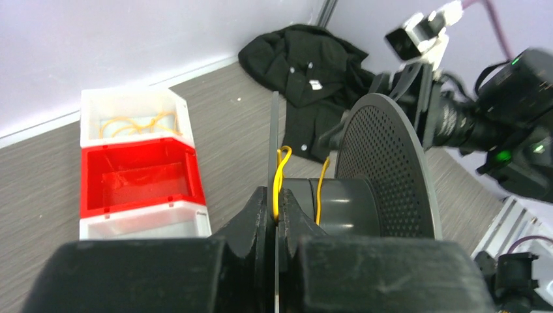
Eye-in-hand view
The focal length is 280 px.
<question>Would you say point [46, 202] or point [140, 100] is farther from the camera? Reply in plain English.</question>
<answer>Point [140, 100], by depth.</answer>
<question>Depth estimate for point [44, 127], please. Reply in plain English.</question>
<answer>I'd estimate 53.4 centimeters.</answer>
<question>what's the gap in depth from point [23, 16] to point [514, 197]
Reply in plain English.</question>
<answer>It's 31.7 centimeters farther away.</answer>
